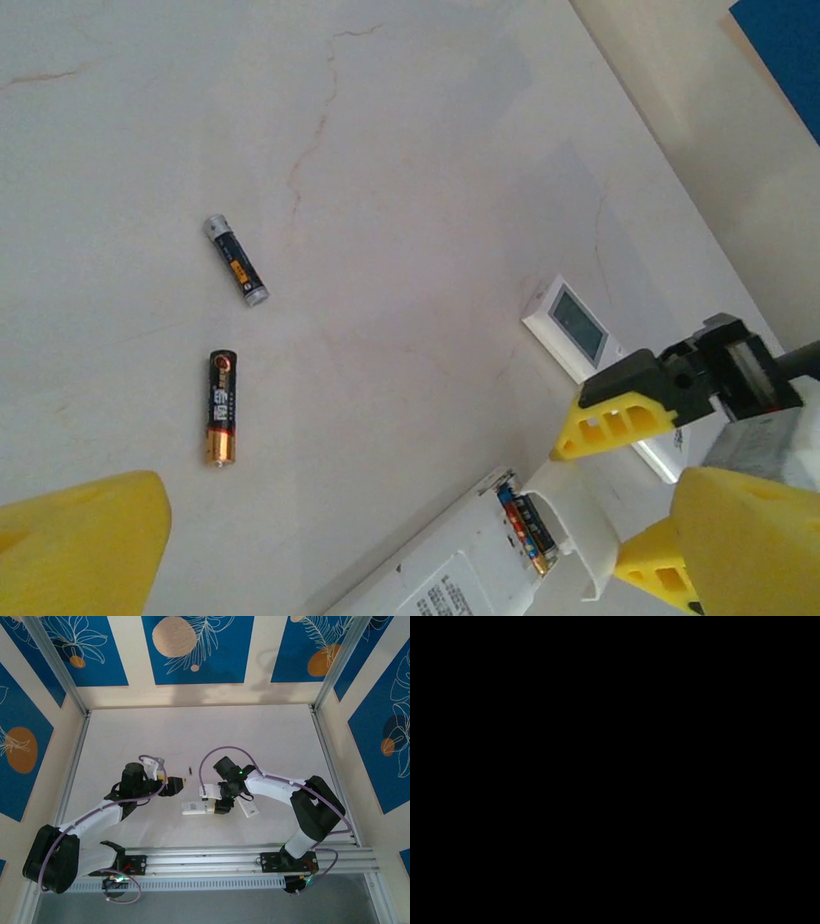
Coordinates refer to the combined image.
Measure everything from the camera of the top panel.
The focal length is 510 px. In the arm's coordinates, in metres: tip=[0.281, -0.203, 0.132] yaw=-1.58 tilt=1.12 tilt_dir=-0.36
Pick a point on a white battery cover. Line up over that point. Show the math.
White battery cover: at (573, 512)
Where the gripper would land: (228, 553)
Error right in the picture: about 0.132 m
Error up in the picture: about 0.020 m
Picture right, in the arm's axes = (cos(yaw), sin(yaw)) = (cos(-1.58), sin(-1.58)) = (-0.009, -1.000)
Picture up, in the arm's axes = (-sin(yaw), cos(yaw)) = (1.000, -0.009)
Move = error right * picture right + error up * picture up = 0.132 * (-0.009, -1.000) + 0.020 * (1.000, -0.009) = (0.019, -0.132) m
Goal = tip + move = (0.281, -0.203) + (0.019, -0.132) = (0.300, -0.335) m
Length of the move = sqrt(0.019^2 + (-0.132)^2) = 0.133 m
Lined up already (within 0.02 m)? 0.133 >= 0.02, so no
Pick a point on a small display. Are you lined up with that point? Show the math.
Small display: at (577, 328)
Where the gripper would land: (228, 553)
Error right in the picture: about 0.197 m
Error up in the picture: about 0.145 m
Picture right, in the arm's axes = (cos(yaw), sin(yaw)) = (cos(-1.58), sin(-1.58)) = (-0.009, -1.000)
Picture up, in the arm's axes = (-sin(yaw), cos(yaw)) = (1.000, -0.009)
Move = error right * picture right + error up * picture up = 0.197 * (-0.009, -1.000) + 0.145 * (1.000, -0.009) = (0.143, -0.198) m
Goal = tip + move = (0.281, -0.203) + (0.143, -0.198) = (0.424, -0.401) m
Length of the move = sqrt(0.143^2 + (-0.198)^2) = 0.244 m
Lined up (within 0.02 m)? 0.244 >= 0.02, so no
